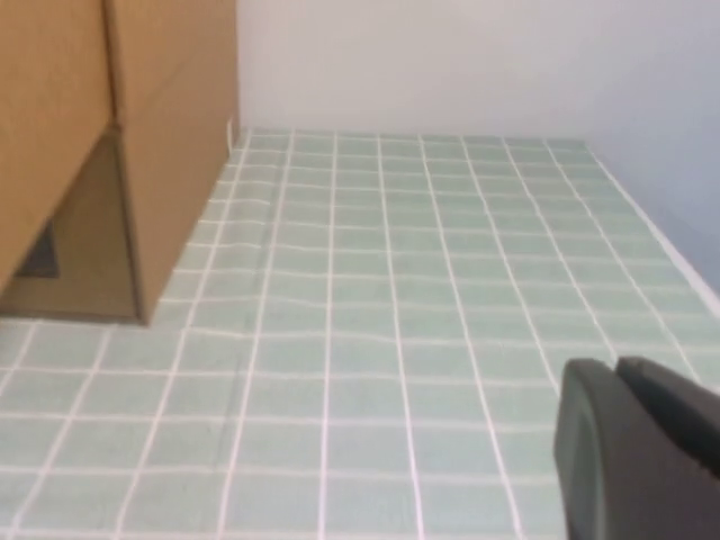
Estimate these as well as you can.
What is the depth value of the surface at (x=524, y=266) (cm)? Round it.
Close to 54 cm.
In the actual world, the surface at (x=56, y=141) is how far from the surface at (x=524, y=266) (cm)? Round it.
Around 36 cm.
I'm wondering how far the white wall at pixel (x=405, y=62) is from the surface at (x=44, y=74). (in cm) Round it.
Straight line: 47 cm.
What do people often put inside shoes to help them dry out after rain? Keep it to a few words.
Crumpled newspaper.
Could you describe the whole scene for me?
A pale green tiled surface with white grout lines stretches back to a plain, light-coloured wall. A brown, box-like object with flat panels stands on the left. Dark gripper fingers poke into view at the lower right.
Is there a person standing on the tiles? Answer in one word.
No
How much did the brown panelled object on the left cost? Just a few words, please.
Can't tell from the photo.
